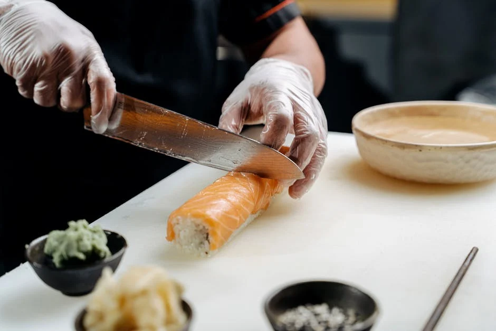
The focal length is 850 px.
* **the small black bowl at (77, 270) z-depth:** 62 cm.
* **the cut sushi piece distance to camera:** 72 cm.
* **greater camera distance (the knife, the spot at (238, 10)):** The spot at (238, 10).
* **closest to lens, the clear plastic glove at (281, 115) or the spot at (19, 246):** The clear plastic glove at (281, 115).
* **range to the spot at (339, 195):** 83 cm.
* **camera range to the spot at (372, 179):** 87 cm.
